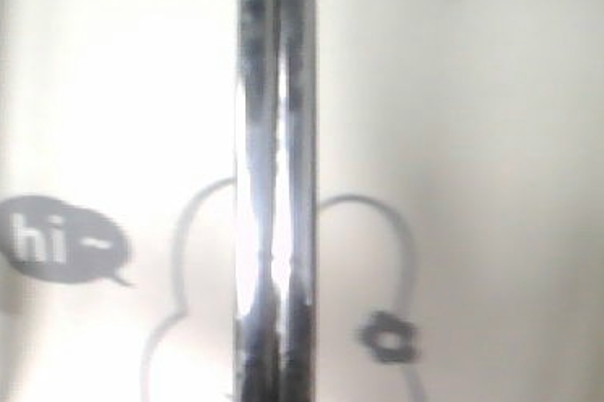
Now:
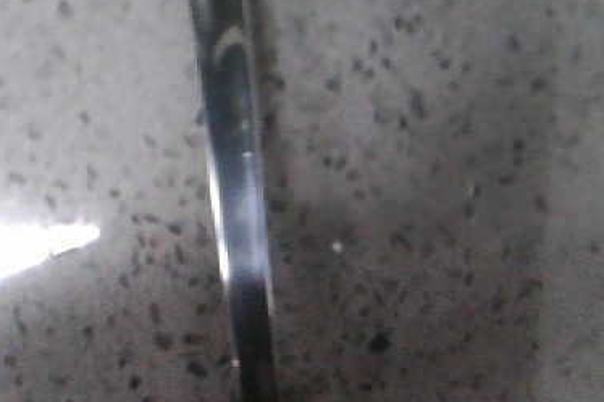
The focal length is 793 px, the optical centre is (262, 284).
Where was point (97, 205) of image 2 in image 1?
out of view
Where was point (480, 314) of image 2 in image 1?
out of view
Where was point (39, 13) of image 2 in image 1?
out of view
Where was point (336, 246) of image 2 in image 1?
out of view
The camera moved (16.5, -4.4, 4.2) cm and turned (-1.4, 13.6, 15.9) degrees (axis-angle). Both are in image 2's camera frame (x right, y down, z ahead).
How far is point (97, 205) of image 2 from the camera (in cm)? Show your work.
Match in image 1: out of view, so can't triangulate
Depth by eye ≈ 11.9 cm
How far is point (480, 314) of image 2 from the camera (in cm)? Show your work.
Match in image 1: out of view, so can't triangulate
Depth by eye ≈ 12.9 cm
